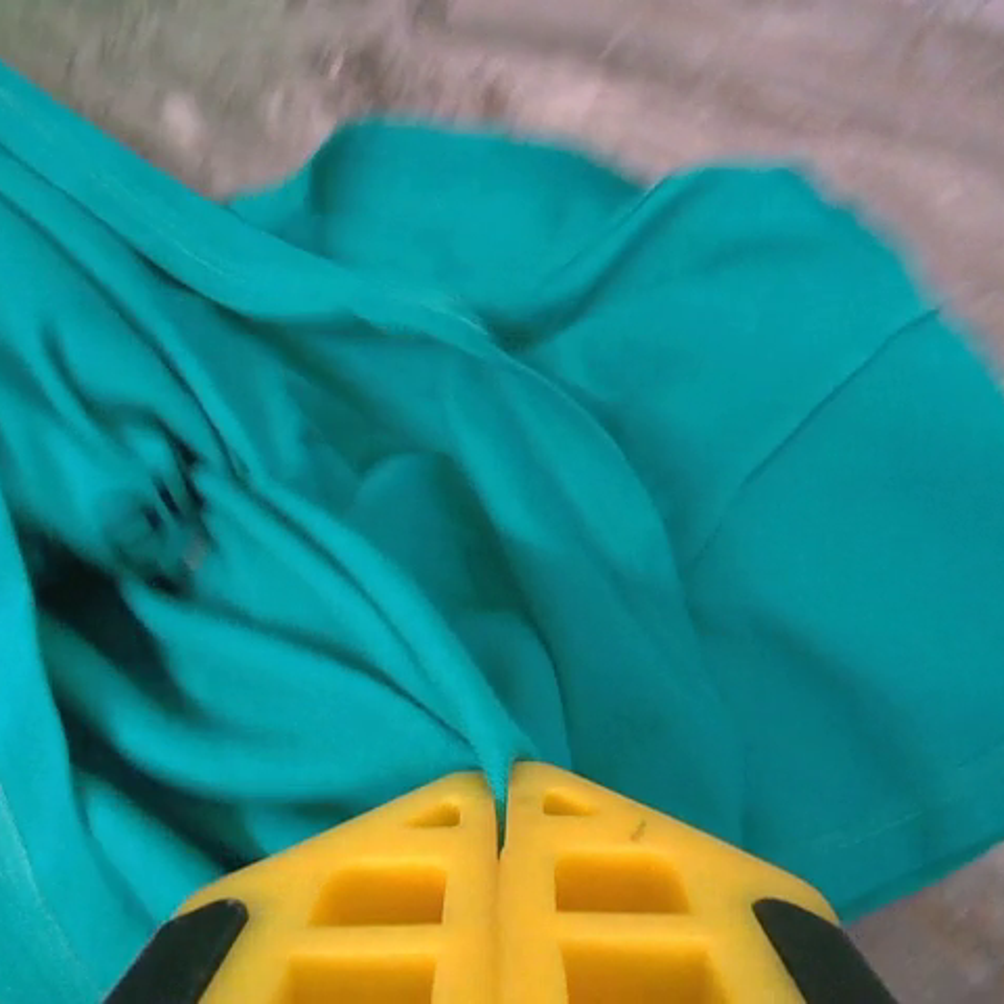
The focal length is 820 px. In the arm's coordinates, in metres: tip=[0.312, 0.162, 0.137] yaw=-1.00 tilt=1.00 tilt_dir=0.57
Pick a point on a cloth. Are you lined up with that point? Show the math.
Cloth: pixel (396, 469)
Going straight down, the gripper lands at: (501, 912)
Gap right in the picture ≈ -0.024 m
Gap up in the picture ≈ 0.100 m
Picture right, in the arm's axes = (cos(yaw), sin(yaw)) = (cos(-1.00), sin(-1.00)) = (0.540, -0.841)
Picture up, in the arm's axes = (-sin(yaw), cos(yaw)) = (0.841, 0.540)
Move = gap right × picture right + gap up × picture up = -0.024 × (0.540, -0.841) + 0.100 × (0.841, 0.540) = (0.071, 0.074) m
Goal = tip + move = (0.312, 0.162) + (0.071, 0.074) = (0.383, 0.236) m
Length of the move = √(0.071² + 0.074²) = 0.103 m
Lined up (within 0.02 m)? 0.103 ≥ 0.02, so no
